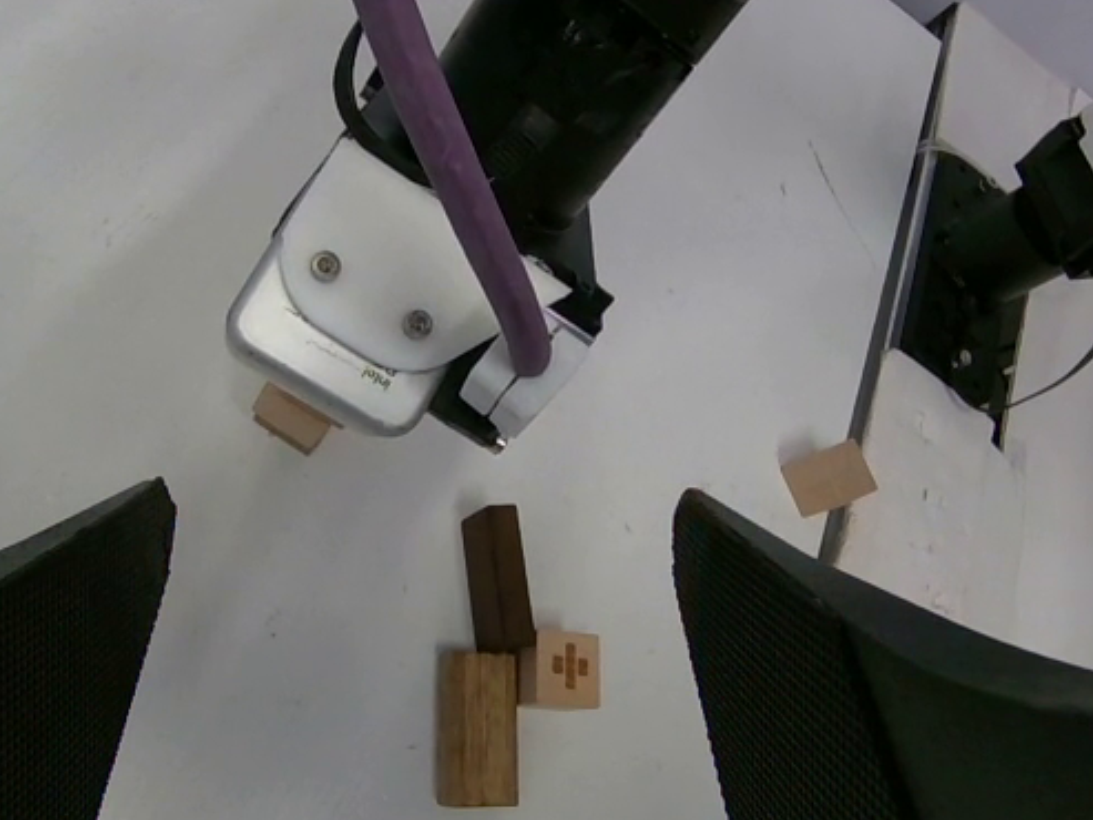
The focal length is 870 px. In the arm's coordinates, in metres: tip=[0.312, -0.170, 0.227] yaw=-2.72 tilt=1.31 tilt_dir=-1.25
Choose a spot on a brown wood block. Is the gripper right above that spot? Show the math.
Brown wood block: at (477, 743)
Going straight down, the gripper lands at: (240, 651)
Offset right in the image: about 0.095 m
Offset up in the image: about -0.032 m
Image right, in the arm's axes = (cos(yaw), sin(yaw)) = (cos(-2.72), sin(-2.72)) = (-0.912, -0.409)
Image up, in the arm's axes = (-sin(yaw), cos(yaw)) = (0.409, -0.912)
Move = offset right * image right + offset up * image up = 0.095 * (-0.912, -0.409) + (-0.032) * (0.409, -0.912) = (-0.100, -0.010) m
New position = tip + move = (0.312, -0.170) + (-0.100, -0.010) = (0.212, -0.180) m
Distance to move = sqrt((-0.100)^2 + (-0.010)^2) = 0.100 m
Lined up (within 0.02 m)? 0.100 >= 0.02, so no
